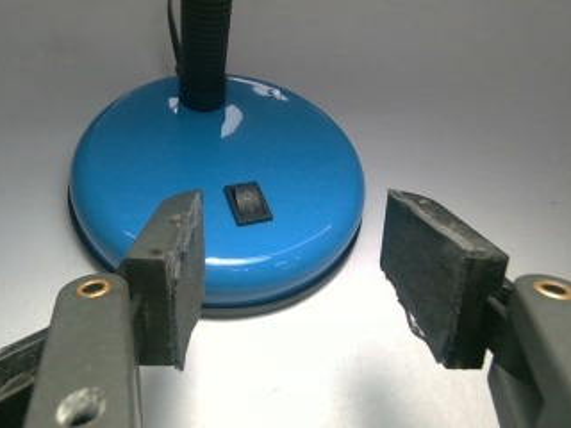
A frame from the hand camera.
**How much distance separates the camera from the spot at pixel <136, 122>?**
18.2 cm.

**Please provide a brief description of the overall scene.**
A glossy blue round base with a black ribbed stem and a small black switch stands on a pale, plain surface. Two dark gripper jaws extend into the view from the lower left and right, with an open gap between them. No other separate objects are clearly visible on the surface.

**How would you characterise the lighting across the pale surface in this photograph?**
Uneven, brightest near the bottom centre

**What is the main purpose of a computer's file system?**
It organises how data is stored, named and retrieved on a storage device.

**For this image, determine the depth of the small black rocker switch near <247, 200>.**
16.2 cm.

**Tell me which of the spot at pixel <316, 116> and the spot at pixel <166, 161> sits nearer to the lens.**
The spot at pixel <166, 161>.

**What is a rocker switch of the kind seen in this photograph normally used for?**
It is normally used to turn an electrical device on or off.

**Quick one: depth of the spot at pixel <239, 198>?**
16.1 cm.

